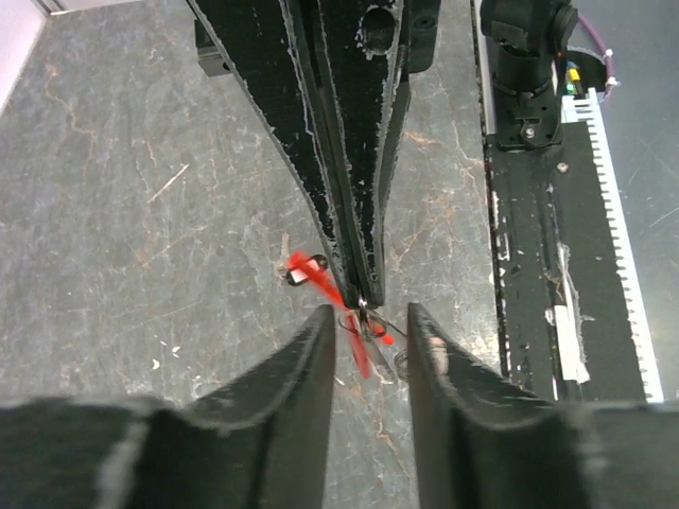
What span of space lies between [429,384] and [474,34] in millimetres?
619

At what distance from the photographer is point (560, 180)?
47.4 cm

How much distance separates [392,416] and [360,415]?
0.030 m

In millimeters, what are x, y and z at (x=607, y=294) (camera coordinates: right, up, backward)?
(254, -38, -413)

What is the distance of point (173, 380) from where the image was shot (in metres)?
0.480

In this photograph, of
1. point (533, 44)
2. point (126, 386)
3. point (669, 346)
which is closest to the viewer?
point (669, 346)

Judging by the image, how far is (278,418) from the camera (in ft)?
0.219

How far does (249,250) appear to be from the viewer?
52.6 centimetres

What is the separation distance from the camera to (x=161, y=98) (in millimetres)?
667

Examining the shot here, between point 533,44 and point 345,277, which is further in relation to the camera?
point 533,44

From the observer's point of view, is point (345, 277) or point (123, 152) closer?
point (345, 277)

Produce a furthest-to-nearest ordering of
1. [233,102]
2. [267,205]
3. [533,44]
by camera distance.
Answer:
[233,102], [267,205], [533,44]

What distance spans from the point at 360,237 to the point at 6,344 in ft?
1.892

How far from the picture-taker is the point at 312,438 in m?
0.090

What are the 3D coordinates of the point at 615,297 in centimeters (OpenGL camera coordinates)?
(26.0, -4.0, -41.0)

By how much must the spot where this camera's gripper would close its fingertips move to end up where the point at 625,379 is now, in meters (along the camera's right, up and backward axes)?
(0.240, -0.090, -0.231)

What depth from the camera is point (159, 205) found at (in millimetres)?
584

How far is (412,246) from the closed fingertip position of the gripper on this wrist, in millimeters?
341

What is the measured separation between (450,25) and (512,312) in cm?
40.6

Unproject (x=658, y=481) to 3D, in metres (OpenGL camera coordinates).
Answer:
(0.021, -0.015, -0.029)

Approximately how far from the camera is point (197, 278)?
52.5 cm

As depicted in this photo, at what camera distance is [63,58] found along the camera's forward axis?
0.758 metres

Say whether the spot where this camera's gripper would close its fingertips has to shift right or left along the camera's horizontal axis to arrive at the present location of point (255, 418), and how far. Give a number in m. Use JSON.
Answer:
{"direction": "left", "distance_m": 0.022}

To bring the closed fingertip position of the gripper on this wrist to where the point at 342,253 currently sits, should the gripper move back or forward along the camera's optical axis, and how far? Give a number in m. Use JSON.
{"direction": "back", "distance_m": 0.021}

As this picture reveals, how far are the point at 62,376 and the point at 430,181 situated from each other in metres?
0.452

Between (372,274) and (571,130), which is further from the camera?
(571,130)

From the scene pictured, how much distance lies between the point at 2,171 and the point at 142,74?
9.24 inches
